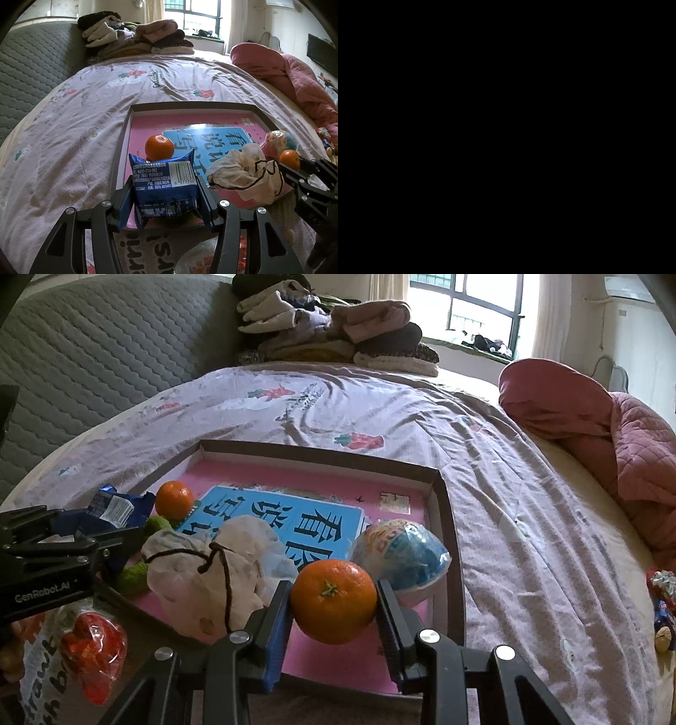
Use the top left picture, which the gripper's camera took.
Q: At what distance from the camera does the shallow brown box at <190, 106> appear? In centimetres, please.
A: The depth is 26.6 cm.
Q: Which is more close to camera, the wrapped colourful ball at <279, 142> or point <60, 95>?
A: The wrapped colourful ball at <279, 142>, by the look of it.
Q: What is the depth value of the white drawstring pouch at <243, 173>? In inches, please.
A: Maybe 4.5 in.
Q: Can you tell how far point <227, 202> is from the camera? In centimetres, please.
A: That's 7.6 cm.
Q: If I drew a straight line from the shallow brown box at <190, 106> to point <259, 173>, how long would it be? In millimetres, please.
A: ~197 mm
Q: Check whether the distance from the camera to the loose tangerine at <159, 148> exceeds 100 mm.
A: Yes.
